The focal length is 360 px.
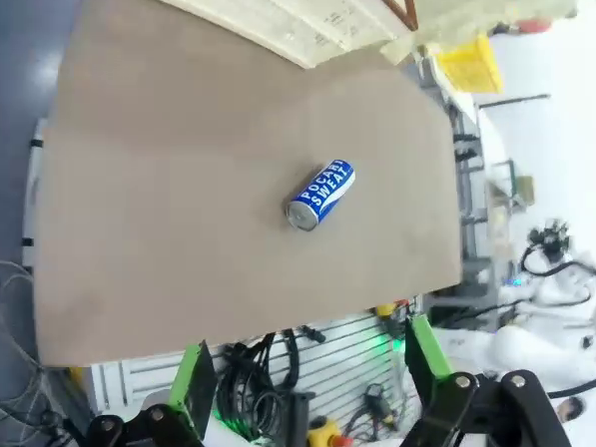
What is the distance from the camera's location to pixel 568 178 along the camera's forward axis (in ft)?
8.693

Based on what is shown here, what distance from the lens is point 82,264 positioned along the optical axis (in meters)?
0.296

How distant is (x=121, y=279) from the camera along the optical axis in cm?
32.4

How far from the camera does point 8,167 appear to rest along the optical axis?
2.588 ft

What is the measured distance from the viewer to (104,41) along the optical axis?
0.315m

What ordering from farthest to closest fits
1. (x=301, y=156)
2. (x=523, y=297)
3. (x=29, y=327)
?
1. (x=523, y=297)
2. (x=29, y=327)
3. (x=301, y=156)

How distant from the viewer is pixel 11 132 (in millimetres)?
792

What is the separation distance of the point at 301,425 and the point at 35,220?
1.915ft

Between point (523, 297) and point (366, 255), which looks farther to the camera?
point (523, 297)

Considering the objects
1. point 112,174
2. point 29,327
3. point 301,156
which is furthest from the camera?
point 29,327

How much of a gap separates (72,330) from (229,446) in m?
0.239

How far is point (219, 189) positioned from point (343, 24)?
284 mm

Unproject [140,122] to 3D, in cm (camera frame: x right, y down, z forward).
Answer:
(-16.6, -10.8, 34.9)

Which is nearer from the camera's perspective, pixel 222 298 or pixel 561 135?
pixel 222 298

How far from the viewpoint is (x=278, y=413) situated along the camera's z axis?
0.597 m

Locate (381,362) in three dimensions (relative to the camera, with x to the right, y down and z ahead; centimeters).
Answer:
(22.5, 37.1, 90.2)

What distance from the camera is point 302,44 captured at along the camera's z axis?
1.647 feet

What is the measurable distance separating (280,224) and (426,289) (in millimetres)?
542

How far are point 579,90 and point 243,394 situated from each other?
3.741m

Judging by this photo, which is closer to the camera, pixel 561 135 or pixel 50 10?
pixel 50 10

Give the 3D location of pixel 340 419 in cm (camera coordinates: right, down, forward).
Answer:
(10.3, 46.1, 76.4)

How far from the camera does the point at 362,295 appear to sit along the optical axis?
65.2 centimetres

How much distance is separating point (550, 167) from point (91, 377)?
359.3cm
